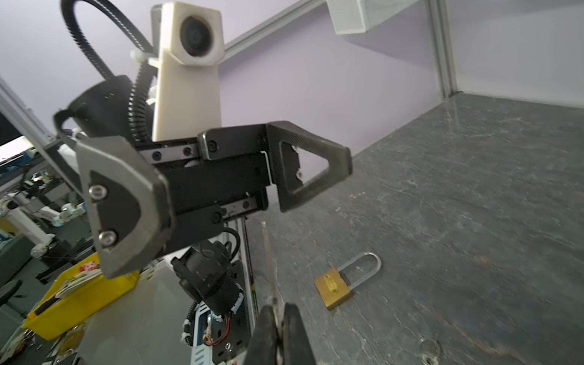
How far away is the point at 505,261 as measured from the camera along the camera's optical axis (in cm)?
35.9

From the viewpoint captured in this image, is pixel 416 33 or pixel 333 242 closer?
pixel 333 242

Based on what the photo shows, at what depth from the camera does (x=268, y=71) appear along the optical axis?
25.65 inches

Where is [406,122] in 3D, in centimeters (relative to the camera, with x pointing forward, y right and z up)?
(81.0, 35.5, 17.7)

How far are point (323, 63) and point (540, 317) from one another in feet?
2.016

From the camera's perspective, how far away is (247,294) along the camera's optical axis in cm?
50.5

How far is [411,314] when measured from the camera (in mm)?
358

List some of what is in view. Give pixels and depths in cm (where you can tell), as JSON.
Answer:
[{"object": "brass padlock", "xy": [332, 290], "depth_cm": 41.6}, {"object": "key", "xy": [269, 267]}]

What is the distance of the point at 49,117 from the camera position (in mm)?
560

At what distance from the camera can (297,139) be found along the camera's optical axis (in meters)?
0.174

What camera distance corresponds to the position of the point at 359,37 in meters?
0.687

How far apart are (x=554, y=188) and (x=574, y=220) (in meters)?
0.063

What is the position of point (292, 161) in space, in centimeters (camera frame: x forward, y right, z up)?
(19.5, -0.1, 1.5)

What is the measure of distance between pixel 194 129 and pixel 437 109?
748 mm

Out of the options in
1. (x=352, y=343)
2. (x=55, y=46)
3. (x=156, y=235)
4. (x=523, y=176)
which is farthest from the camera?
(x=55, y=46)

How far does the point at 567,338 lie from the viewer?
0.918 feet

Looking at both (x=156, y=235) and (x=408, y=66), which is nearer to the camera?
(x=156, y=235)

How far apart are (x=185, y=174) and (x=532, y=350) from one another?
0.380m
